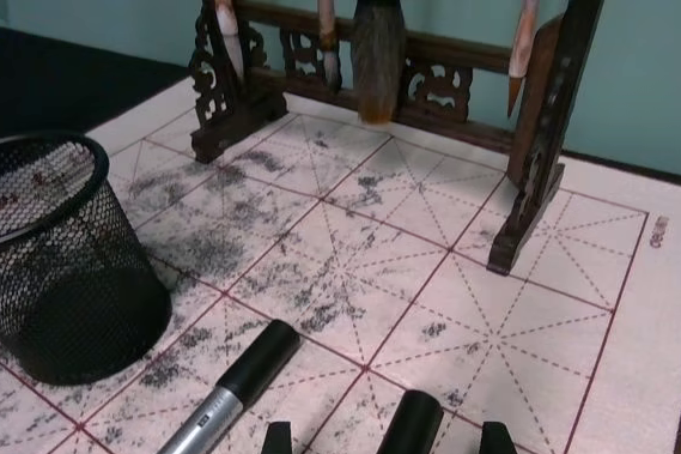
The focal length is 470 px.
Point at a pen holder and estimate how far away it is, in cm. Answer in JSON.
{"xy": [55, 274], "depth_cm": 19.8}
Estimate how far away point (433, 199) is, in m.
0.333
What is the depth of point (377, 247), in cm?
30.2
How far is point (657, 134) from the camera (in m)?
0.341
